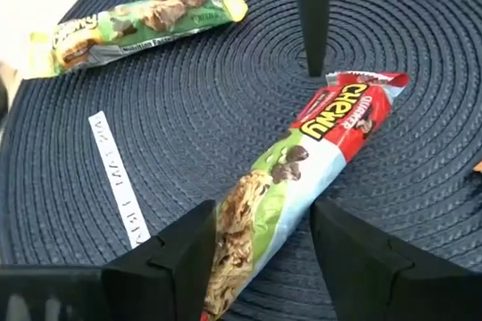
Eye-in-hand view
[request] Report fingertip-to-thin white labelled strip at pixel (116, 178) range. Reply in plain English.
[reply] The thin white labelled strip at pixel (116, 178) is 8.3 cm away.
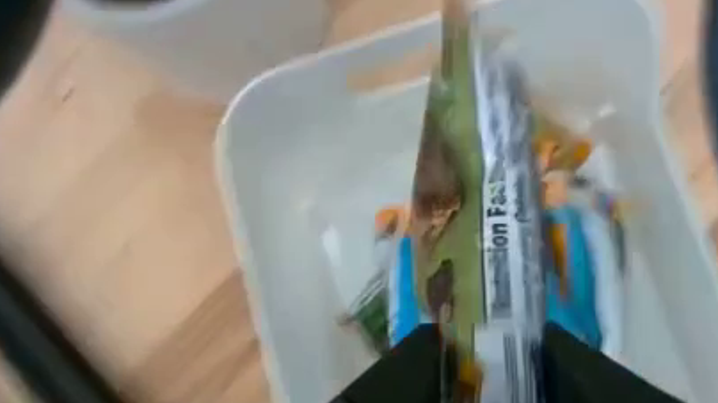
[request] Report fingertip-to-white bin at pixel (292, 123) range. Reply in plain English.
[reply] The white bin at pixel (292, 123) is 12.9 cm away.
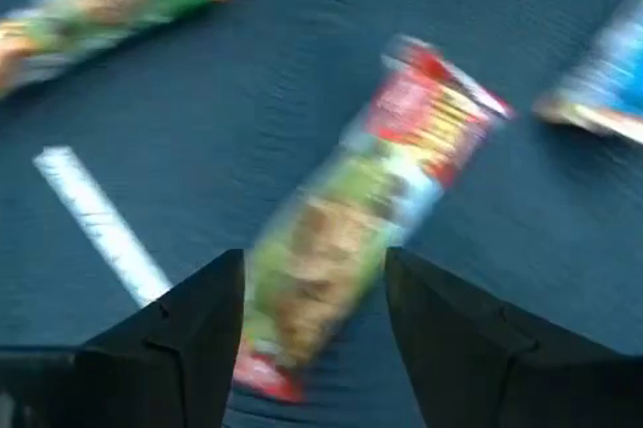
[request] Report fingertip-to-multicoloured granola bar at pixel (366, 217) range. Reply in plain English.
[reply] The multicoloured granola bar at pixel (366, 217) is 3.2 cm away.
